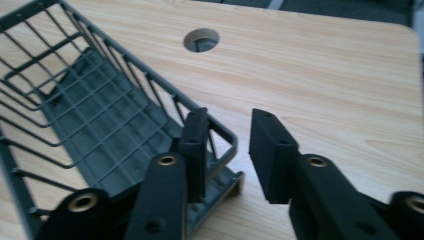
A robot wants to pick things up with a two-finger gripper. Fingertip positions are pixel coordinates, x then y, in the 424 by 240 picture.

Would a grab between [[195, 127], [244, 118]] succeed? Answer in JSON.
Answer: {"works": false, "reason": "slips"}

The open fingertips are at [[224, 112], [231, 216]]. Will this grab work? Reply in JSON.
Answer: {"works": true}

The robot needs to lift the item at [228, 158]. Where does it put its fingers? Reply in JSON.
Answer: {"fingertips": [[200, 162], [254, 151]]}

